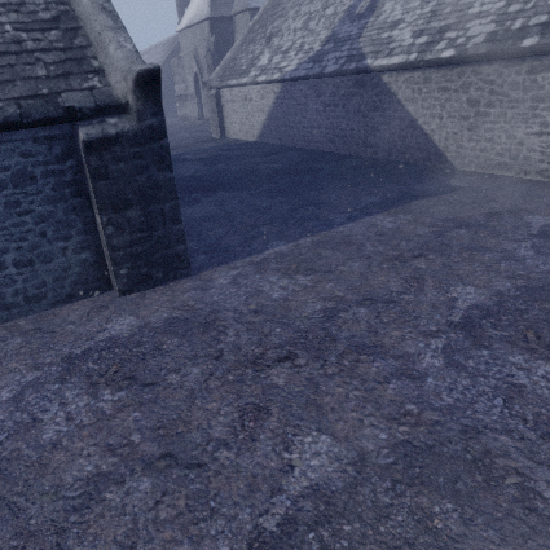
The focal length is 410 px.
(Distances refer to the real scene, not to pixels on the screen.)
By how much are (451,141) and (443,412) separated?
32.0 feet

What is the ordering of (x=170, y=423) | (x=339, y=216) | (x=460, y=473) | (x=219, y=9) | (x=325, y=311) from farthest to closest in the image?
(x=219, y=9), (x=339, y=216), (x=325, y=311), (x=170, y=423), (x=460, y=473)

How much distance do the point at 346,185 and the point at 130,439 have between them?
29.7 feet

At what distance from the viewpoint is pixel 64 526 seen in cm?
315

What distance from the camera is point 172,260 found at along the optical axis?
6.72 m

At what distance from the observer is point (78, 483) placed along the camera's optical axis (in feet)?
11.4

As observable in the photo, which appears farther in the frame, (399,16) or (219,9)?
(219,9)

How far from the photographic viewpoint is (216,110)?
75.4ft

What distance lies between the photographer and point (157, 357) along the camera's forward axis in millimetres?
4960

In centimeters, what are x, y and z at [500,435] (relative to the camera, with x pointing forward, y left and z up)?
(373, -183, -130)

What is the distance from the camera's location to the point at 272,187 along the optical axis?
1196cm

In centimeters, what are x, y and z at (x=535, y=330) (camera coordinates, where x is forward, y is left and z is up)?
(498, -286, -59)

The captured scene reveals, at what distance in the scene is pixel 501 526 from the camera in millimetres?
3070

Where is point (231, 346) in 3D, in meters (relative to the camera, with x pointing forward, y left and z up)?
(5.08, 0.56, -0.85)

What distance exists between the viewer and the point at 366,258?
7.04 metres

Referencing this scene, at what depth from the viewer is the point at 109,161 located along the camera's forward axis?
5628mm

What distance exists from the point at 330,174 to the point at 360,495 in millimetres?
10612

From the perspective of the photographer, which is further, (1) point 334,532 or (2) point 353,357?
(2) point 353,357

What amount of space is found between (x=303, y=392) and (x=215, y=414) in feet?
2.95

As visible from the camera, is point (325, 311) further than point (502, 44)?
No

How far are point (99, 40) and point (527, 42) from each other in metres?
9.01

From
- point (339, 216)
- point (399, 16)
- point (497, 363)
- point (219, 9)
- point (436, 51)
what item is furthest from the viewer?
point (219, 9)

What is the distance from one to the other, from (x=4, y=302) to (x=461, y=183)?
10.1m
